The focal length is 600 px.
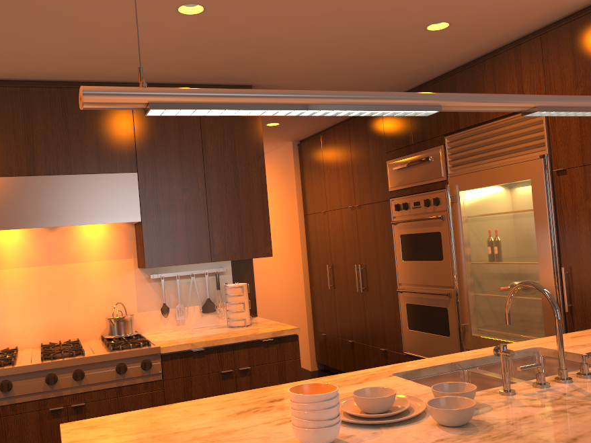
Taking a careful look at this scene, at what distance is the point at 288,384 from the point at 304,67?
2285 mm

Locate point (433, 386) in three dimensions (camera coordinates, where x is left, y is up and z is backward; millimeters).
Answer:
(-437, -525, -1899)

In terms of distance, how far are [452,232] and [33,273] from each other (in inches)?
113

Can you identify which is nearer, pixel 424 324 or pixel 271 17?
pixel 271 17

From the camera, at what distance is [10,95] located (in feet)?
11.7

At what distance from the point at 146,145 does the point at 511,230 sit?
2.40 m

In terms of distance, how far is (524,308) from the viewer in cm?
376

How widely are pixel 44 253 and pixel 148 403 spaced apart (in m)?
1.23

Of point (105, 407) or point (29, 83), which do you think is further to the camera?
point (29, 83)

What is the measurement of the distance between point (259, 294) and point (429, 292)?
3812 mm

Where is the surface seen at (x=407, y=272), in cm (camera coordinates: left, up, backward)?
(-91, -42, -489)

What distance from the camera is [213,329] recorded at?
4021 millimetres

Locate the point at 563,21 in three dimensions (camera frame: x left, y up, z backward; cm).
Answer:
(-150, 112, -341)

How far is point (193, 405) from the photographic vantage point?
2.10m

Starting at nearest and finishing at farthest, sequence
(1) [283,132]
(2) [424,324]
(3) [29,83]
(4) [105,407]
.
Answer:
(4) [105,407], (3) [29,83], (2) [424,324], (1) [283,132]

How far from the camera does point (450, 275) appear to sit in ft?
14.4

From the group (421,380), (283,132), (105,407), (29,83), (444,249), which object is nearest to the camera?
(421,380)

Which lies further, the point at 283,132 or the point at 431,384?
the point at 283,132

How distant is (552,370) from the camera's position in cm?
260

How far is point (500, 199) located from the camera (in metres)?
3.89

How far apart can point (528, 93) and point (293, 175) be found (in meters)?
3.44

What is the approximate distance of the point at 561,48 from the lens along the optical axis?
3389 mm

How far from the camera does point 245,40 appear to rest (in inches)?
130
